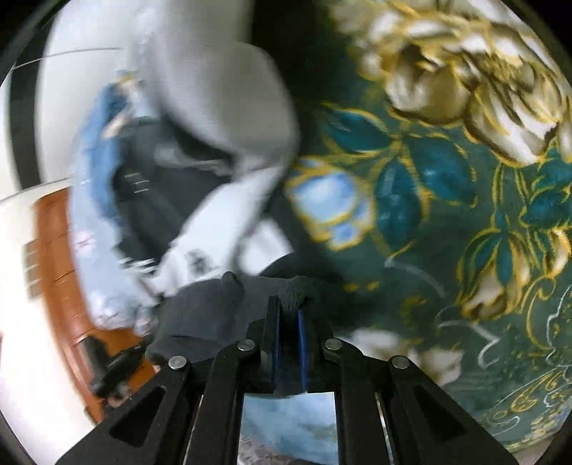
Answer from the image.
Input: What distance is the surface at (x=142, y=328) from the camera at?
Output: 69.6 centimeters from the camera.
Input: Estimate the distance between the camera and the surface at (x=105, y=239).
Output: Looks like 66.0 centimeters.
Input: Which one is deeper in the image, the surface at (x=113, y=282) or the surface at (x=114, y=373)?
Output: My answer is the surface at (x=113, y=282).
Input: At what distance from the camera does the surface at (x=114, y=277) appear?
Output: Roughly 66.6 centimeters from the viewpoint.
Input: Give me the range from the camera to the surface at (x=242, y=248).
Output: Depth: 18.5 centimeters.
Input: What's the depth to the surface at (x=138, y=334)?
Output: That's 72.1 centimeters.
